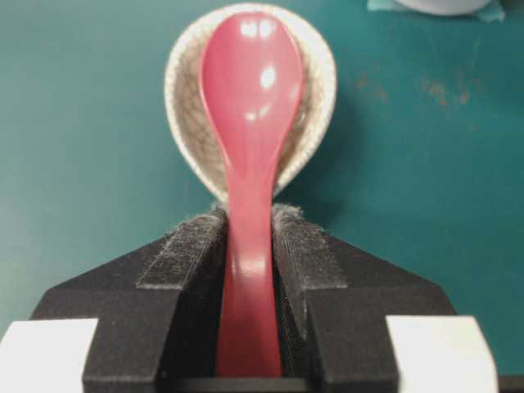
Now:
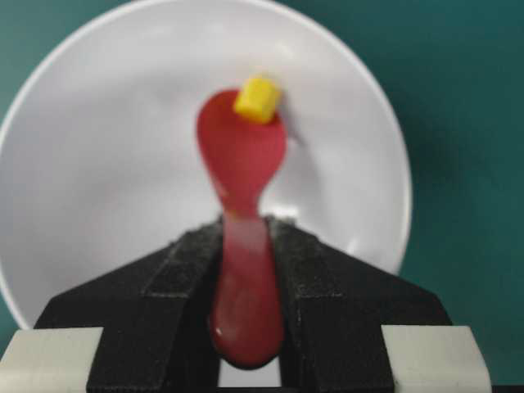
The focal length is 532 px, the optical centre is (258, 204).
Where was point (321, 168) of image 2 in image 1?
out of view
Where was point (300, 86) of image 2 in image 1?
out of view
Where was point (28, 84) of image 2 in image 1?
out of view
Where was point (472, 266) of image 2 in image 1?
out of view
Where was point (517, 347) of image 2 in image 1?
out of view
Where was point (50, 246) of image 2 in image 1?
out of view
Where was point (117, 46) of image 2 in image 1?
out of view
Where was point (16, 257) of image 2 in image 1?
out of view
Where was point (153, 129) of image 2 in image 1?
out of view
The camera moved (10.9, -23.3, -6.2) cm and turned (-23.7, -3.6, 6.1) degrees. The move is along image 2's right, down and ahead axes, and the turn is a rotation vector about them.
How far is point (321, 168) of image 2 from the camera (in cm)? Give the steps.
Match in image 1: out of view, so can't triangulate
Estimated depth ≈ 23.2 cm
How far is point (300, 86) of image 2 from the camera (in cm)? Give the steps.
Match in image 1: out of view, so can't triangulate
Estimated depth ≈ 22.2 cm
